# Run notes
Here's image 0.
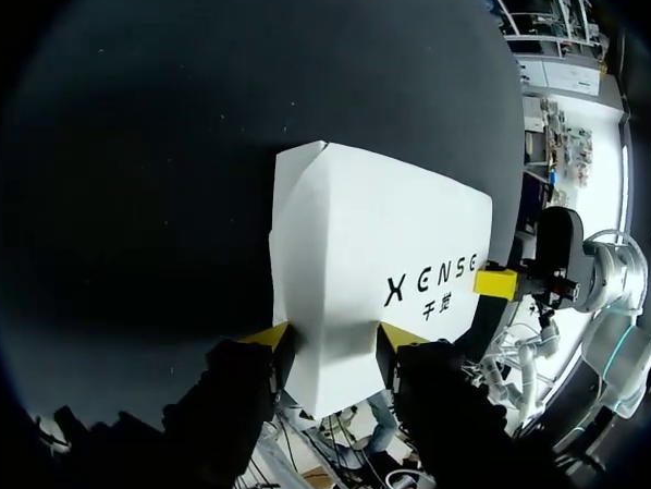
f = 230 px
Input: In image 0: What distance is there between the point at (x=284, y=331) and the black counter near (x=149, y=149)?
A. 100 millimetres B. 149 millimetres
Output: A. 100 millimetres
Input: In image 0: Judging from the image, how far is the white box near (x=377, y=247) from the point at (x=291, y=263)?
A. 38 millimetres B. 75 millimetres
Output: A. 38 millimetres
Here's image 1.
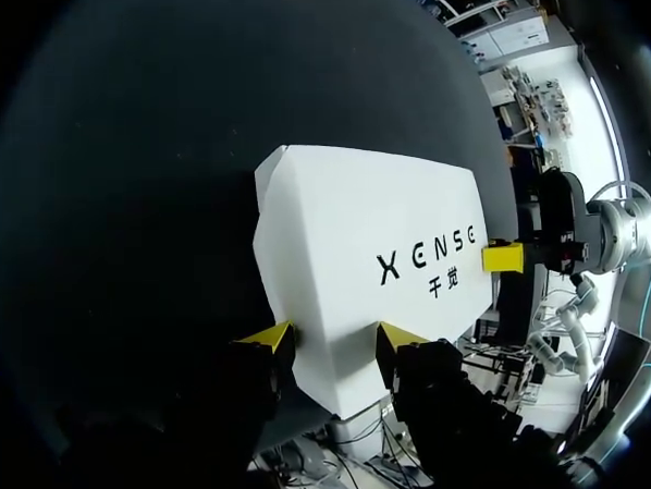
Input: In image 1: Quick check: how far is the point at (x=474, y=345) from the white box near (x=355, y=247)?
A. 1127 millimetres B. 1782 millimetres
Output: B. 1782 millimetres
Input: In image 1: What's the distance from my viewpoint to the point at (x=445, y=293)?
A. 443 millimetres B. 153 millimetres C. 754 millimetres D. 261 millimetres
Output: B. 153 millimetres
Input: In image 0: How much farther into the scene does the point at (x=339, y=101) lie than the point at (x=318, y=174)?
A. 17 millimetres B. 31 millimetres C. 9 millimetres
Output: B. 31 millimetres
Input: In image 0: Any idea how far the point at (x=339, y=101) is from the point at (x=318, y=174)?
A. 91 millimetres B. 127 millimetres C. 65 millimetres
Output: C. 65 millimetres
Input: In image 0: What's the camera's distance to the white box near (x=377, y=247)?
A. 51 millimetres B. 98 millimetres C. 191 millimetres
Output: B. 98 millimetres
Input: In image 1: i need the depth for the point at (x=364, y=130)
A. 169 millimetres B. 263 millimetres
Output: A. 169 millimetres
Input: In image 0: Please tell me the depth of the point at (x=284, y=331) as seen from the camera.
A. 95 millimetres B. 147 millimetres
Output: A. 95 millimetres
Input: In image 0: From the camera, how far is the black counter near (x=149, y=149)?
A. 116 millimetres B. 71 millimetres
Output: B. 71 millimetres
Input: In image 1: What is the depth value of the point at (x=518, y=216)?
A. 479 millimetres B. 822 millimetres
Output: B. 822 millimetres
